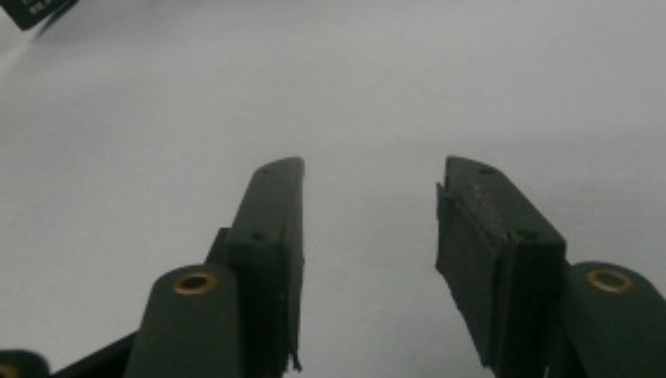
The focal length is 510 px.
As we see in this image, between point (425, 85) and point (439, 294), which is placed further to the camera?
point (425, 85)

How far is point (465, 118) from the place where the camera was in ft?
0.566

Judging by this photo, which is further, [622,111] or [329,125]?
[329,125]

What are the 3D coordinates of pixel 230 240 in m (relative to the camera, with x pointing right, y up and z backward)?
(-0.015, -0.008, -0.075)

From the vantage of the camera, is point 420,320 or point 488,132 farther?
point 488,132

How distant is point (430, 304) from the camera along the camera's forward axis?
0.141 metres

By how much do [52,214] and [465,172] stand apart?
0.188 meters

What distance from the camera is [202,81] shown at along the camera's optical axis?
234 mm

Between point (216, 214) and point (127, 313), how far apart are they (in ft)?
0.144

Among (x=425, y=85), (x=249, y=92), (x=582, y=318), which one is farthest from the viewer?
(x=249, y=92)

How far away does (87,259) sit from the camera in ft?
0.631

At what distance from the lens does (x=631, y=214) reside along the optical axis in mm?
136

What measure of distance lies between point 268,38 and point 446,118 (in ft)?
0.339

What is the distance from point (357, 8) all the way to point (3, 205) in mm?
184

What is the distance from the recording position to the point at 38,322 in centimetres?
18.3

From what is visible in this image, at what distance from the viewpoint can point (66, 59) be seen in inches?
11.50

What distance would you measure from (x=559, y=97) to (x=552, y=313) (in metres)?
0.112

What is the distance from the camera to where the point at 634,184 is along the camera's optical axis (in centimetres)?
14.1

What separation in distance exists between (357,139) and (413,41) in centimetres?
5.2

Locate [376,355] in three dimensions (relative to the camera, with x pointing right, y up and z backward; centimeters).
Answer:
(1.2, -4.4, -13.8)

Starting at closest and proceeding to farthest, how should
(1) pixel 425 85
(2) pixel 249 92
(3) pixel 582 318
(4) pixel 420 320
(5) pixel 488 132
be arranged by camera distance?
1. (3) pixel 582 318
2. (4) pixel 420 320
3. (5) pixel 488 132
4. (1) pixel 425 85
5. (2) pixel 249 92

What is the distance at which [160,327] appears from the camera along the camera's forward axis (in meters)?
0.063

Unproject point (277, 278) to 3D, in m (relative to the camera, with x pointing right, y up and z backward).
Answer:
(-0.008, -0.013, -0.075)
